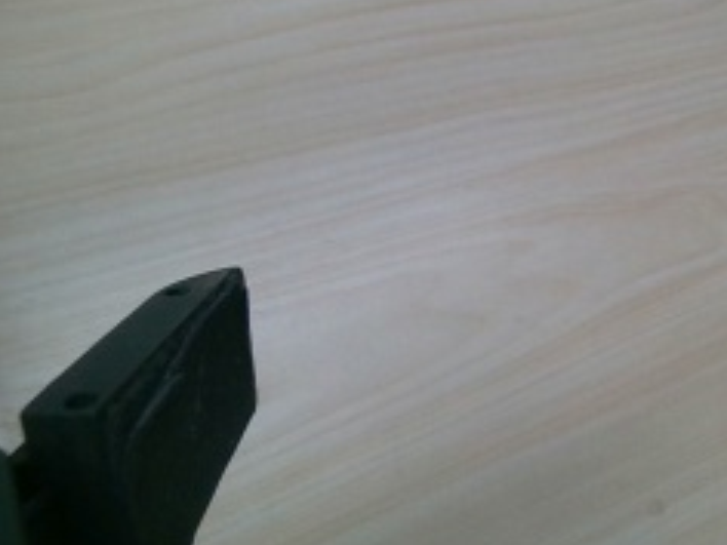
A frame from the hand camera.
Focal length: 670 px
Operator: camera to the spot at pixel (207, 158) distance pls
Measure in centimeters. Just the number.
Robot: 24.4
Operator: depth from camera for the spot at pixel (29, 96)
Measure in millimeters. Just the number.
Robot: 240
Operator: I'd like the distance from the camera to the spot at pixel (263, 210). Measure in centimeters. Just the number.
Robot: 24.1
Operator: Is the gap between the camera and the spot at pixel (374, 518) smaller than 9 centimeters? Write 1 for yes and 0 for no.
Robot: 0
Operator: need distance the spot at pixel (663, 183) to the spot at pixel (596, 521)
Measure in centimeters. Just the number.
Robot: 14.0
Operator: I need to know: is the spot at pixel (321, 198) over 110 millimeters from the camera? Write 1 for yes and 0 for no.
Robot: 1
